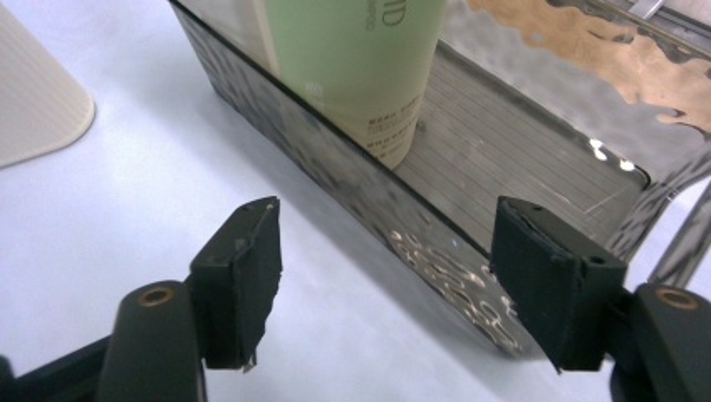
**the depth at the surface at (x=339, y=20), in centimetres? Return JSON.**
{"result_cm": 11.7}

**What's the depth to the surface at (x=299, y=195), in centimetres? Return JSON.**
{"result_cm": 22.0}

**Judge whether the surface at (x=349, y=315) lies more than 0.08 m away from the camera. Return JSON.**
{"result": true}

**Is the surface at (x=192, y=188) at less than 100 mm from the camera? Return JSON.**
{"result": false}

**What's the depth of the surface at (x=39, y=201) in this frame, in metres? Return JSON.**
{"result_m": 0.218}

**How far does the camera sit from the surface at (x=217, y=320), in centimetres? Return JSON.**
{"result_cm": 7.0}

